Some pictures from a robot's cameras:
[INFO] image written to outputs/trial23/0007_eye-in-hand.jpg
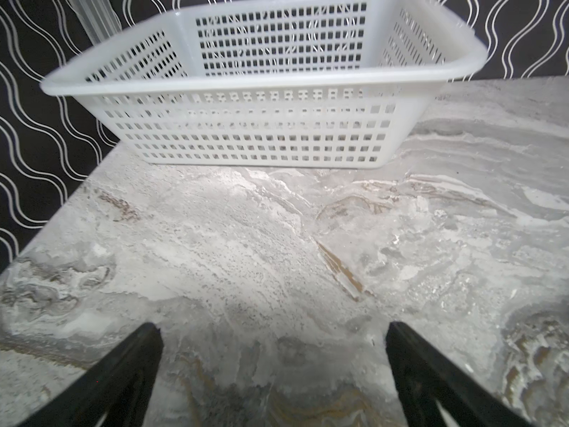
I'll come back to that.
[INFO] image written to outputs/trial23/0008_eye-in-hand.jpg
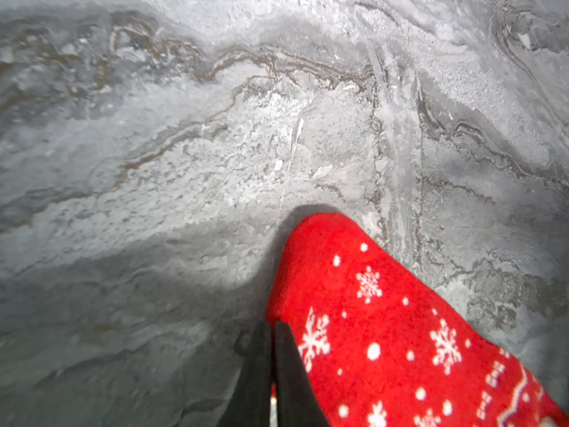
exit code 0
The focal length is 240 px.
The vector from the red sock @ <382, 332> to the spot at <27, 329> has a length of 14.0 cm.
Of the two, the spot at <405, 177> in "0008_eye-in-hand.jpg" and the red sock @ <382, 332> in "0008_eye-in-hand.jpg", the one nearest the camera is the red sock @ <382, 332> in "0008_eye-in-hand.jpg".
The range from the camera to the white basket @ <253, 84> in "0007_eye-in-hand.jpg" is 16.3 cm.
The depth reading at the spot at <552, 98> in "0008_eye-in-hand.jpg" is 24.4 cm.
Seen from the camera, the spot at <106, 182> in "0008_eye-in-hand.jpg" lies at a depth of 9.3 cm.
